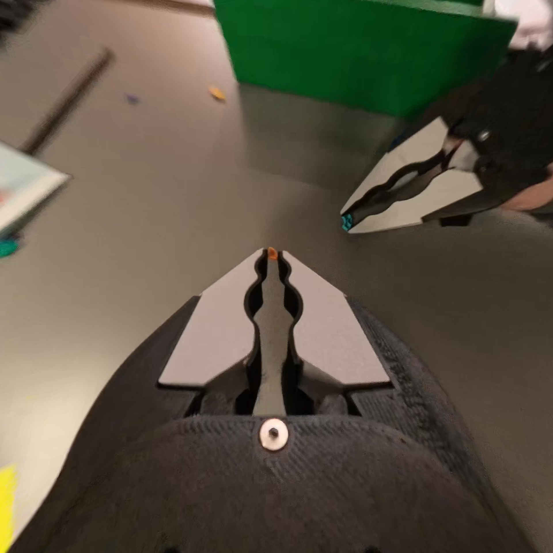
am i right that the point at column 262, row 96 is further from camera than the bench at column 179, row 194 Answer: Yes.
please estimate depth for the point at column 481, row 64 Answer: 21.4 cm.
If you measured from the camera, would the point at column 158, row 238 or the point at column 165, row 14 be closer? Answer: The point at column 158, row 238.
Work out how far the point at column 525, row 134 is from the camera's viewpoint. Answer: 15.0 cm.
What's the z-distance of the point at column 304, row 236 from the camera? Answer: 23.8 cm.
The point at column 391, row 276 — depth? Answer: 22.3 cm.
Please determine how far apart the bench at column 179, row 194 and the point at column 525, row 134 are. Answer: 28.9 cm.
